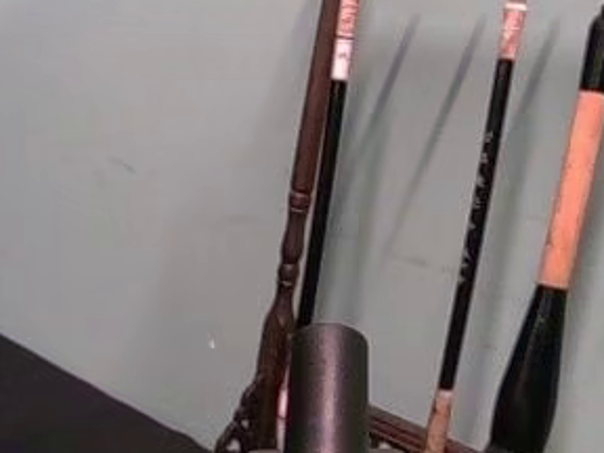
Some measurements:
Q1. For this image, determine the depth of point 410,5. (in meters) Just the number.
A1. 0.466

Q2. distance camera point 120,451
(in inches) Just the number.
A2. 22.3

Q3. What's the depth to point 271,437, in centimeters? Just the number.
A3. 45.4

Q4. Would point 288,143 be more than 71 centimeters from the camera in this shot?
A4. no

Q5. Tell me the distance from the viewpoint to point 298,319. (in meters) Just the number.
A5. 0.429

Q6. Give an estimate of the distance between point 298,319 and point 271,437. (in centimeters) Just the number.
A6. 7.3

